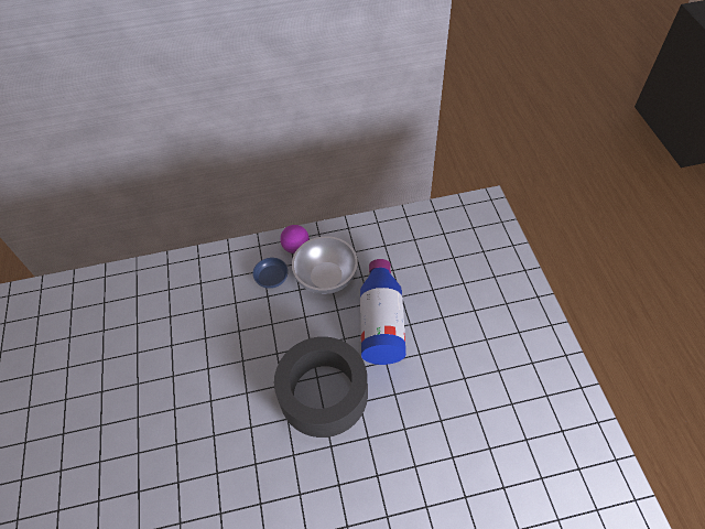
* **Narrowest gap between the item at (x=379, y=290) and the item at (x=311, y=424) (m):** 0.006
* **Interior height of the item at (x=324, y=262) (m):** 0.032
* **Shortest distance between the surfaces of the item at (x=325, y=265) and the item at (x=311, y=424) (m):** 0.077
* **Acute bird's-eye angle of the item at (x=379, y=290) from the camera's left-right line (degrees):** 89
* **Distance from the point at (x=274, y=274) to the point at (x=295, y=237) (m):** 0.063
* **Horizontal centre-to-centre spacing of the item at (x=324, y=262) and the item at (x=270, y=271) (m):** 0.080
